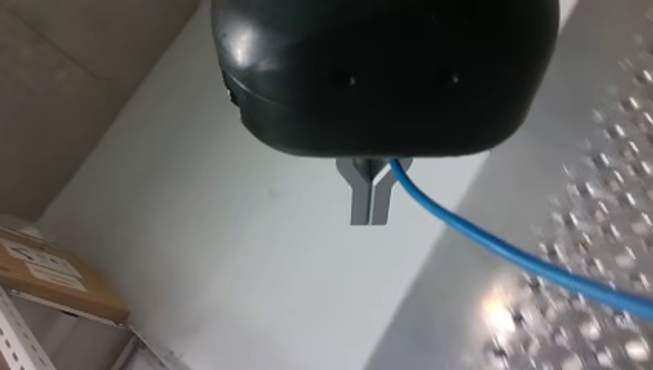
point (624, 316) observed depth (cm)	21.7
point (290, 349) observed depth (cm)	110.4
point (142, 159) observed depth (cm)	185.5
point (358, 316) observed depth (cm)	106.0
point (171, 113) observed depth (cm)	192.4
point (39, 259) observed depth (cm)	136.6
